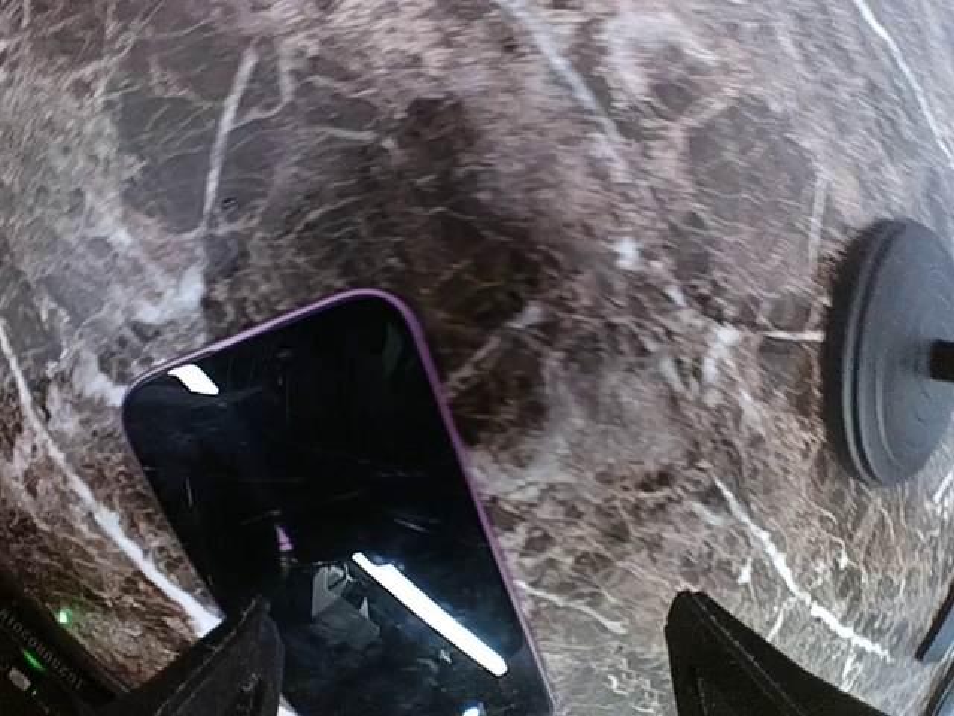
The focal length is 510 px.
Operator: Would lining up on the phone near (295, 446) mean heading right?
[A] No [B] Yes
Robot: [A] No
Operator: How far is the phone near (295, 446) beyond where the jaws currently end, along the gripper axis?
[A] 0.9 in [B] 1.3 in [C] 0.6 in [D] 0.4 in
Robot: [B] 1.3 in
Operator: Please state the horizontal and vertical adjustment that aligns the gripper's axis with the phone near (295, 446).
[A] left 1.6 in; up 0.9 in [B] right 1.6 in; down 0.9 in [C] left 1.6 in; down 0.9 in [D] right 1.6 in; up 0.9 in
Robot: [A] left 1.6 in; up 0.9 in
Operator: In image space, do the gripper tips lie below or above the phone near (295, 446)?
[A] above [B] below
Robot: [B] below
